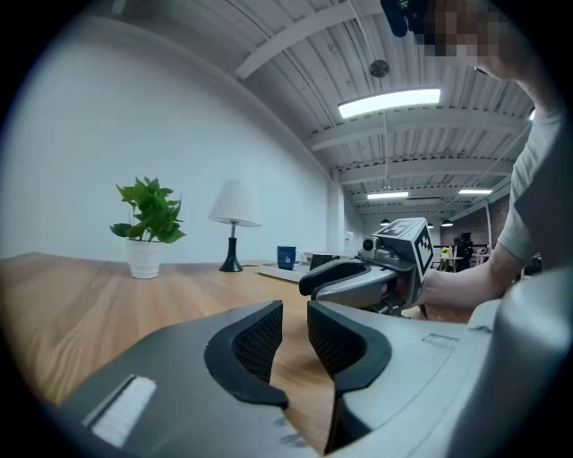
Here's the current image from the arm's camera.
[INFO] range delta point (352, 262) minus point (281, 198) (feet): -5.4
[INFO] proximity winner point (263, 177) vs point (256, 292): point (256, 292)
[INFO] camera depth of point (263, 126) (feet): 5.0
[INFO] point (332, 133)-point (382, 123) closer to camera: point (382, 123)
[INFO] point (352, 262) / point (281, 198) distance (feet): 5.6
